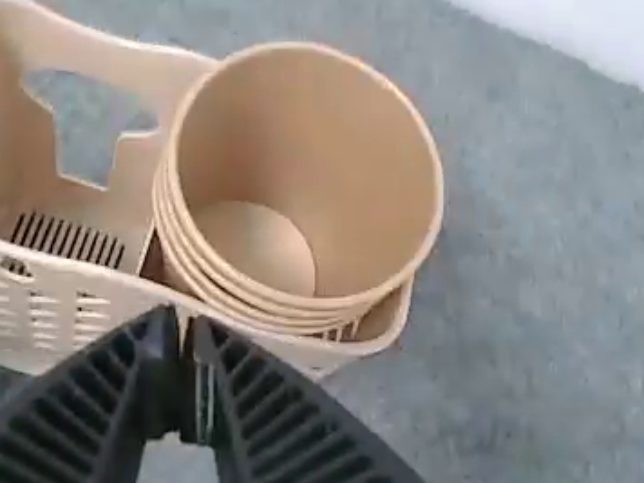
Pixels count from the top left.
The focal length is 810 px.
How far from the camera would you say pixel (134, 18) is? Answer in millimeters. Approx. 438 millimeters.
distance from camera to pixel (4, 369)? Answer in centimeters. Approx. 34.7 centimeters.
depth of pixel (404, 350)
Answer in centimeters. Approx. 40.3 centimeters.
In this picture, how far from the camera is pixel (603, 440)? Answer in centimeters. Approx. 41.5 centimeters.
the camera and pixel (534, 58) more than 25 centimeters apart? Yes.
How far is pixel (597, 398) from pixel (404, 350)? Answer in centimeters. Approx. 10.1 centimeters.
